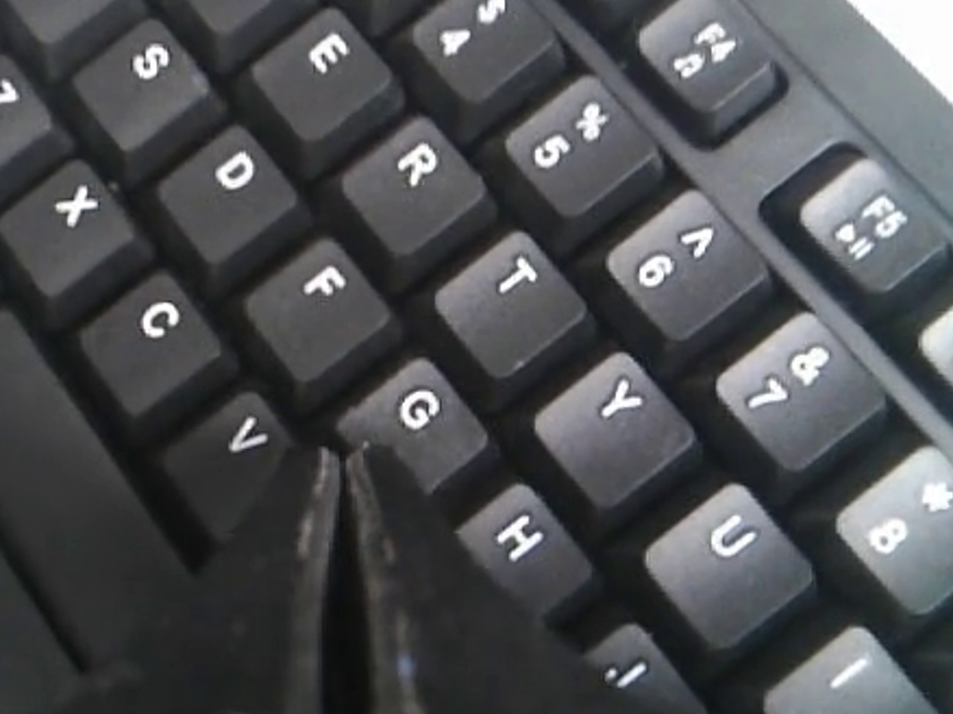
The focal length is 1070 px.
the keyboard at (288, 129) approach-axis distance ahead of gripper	3.6 cm.
